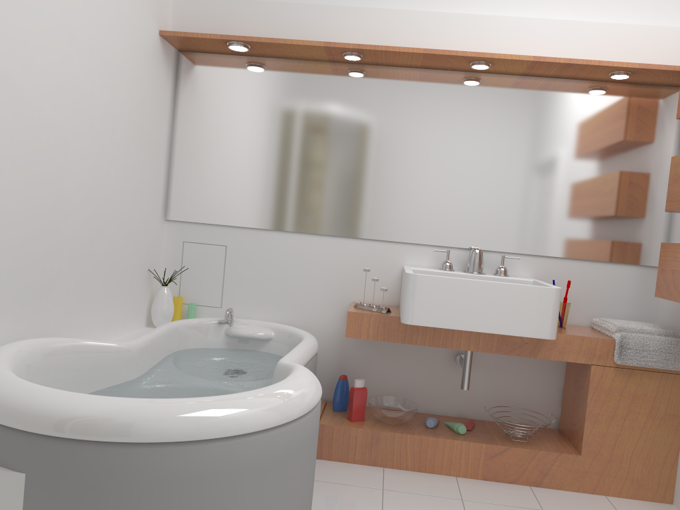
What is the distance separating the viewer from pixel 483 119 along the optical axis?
117 inches

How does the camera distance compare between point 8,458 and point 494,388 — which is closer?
point 8,458

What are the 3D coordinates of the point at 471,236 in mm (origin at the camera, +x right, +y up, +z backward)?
(670, 93, -2994)

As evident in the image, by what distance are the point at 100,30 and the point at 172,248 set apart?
1.19m

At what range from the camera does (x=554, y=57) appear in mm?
2672

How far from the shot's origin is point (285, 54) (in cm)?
296

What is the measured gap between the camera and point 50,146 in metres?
2.03

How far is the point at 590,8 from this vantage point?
291 cm

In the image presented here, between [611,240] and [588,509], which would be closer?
[588,509]

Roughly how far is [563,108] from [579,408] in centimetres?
146

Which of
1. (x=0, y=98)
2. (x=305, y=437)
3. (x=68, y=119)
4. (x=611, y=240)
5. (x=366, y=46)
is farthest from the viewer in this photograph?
(x=611, y=240)

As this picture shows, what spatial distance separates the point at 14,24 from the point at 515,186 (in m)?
2.24

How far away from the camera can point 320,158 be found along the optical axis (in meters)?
3.05

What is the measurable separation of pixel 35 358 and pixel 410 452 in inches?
65.4

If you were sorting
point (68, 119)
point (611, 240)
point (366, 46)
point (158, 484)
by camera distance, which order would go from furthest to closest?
point (611, 240) → point (366, 46) → point (68, 119) → point (158, 484)

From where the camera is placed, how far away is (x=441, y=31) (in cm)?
284

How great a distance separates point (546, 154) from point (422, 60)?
78cm

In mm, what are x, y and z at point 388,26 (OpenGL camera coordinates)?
(237, 1111, -2861)

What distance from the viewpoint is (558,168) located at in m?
2.94

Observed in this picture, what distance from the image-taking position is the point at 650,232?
2.92m

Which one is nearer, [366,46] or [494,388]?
[366,46]

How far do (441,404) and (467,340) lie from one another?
54 cm

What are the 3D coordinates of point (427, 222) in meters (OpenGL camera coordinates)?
(0.45, 0.17, -3.01)
